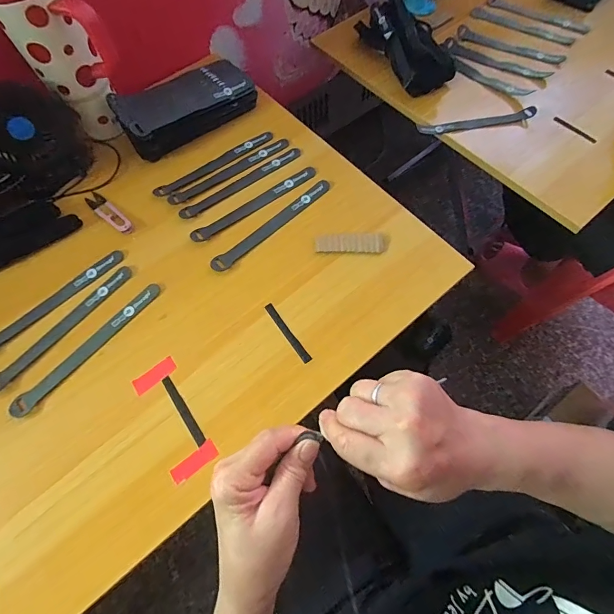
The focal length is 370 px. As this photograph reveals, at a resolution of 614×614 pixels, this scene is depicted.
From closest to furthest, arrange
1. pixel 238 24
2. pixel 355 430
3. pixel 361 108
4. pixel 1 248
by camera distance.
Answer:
1. pixel 355 430
2. pixel 1 248
3. pixel 238 24
4. pixel 361 108

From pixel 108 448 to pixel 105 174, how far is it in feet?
1.270

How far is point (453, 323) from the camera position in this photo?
101.8cm

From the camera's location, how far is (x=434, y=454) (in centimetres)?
25.2

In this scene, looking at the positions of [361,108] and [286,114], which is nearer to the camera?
[286,114]

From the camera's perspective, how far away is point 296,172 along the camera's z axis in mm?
524

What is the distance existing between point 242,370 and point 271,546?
0.201 meters

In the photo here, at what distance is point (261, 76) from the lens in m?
0.740

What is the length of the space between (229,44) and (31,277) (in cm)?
52.7

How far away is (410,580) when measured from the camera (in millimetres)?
470

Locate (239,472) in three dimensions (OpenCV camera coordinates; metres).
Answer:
(-0.047, 0.113, 0.272)

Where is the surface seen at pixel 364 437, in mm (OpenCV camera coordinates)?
(38, 86, 261)

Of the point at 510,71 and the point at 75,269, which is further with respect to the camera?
the point at 510,71

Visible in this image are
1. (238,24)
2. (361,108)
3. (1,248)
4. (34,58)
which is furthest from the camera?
(361,108)

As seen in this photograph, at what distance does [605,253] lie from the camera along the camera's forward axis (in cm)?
64.0

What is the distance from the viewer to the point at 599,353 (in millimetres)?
1010

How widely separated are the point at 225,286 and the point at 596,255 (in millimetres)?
650

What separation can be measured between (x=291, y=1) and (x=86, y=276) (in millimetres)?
629

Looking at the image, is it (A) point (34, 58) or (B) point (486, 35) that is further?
(B) point (486, 35)

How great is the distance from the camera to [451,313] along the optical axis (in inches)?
40.48

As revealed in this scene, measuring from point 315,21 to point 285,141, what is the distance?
1.273 ft

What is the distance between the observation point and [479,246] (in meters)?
1.011

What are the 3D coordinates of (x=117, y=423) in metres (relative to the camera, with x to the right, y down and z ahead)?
(-0.216, 0.128, 0.435)
